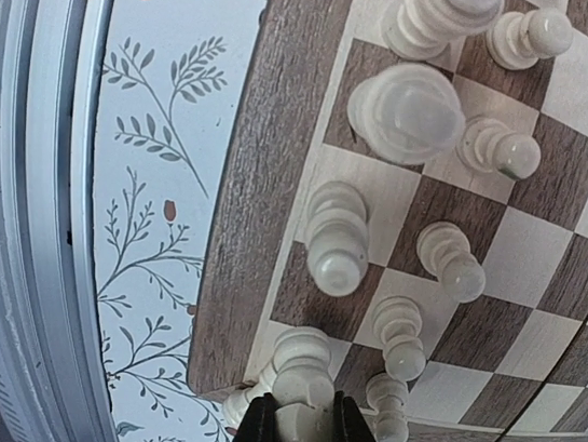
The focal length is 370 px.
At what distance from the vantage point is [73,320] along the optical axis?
0.549 feet

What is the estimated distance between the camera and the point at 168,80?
0.402 ft

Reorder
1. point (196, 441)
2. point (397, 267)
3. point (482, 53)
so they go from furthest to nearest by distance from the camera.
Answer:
point (196, 441) > point (397, 267) > point (482, 53)

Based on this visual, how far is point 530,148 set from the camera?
0.07 metres

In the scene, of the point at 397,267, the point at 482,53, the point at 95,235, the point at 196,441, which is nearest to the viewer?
the point at 482,53

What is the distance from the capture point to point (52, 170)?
5.46 inches

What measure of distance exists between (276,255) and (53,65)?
0.12 m

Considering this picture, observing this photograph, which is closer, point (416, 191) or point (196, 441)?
point (416, 191)

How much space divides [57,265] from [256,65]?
0.453 feet

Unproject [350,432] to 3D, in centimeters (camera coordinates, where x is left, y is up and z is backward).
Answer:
(-1.2, -4.6, -7.1)

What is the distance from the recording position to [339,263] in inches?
2.61

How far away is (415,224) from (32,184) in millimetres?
164

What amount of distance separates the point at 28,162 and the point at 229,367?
12.9cm

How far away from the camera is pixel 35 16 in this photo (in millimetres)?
117

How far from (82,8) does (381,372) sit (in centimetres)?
18.5

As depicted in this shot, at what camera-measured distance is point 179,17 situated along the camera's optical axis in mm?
114

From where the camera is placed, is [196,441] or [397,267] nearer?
[397,267]

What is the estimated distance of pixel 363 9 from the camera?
0.286ft

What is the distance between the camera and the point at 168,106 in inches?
4.95

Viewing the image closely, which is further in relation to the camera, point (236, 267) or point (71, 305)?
point (71, 305)

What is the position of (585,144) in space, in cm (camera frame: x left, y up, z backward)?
(-9.2, 2.4, -8.9)

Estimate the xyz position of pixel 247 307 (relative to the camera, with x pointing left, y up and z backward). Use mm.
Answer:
(16, -29, -121)

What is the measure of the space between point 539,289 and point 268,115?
0.350ft
